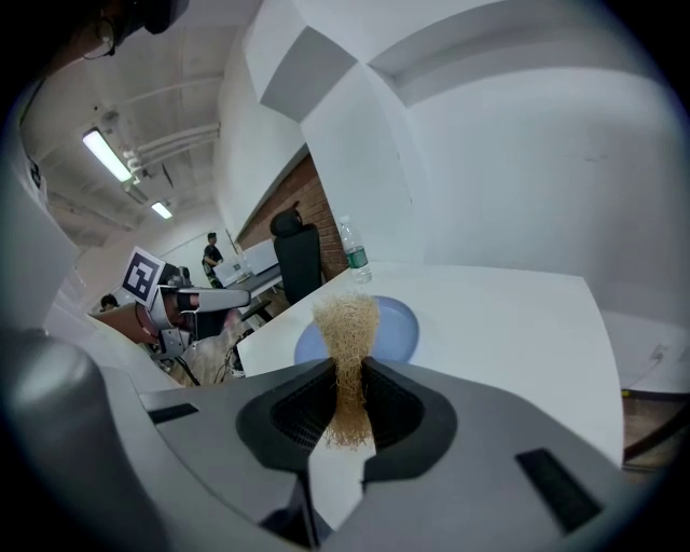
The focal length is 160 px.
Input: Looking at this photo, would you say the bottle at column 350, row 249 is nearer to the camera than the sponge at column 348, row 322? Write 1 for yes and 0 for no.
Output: 0
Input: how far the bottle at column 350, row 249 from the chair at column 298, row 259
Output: 54.8 centimetres
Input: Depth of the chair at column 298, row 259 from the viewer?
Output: 94.8 centimetres
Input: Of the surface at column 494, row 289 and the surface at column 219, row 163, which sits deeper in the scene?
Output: The surface at column 219, row 163
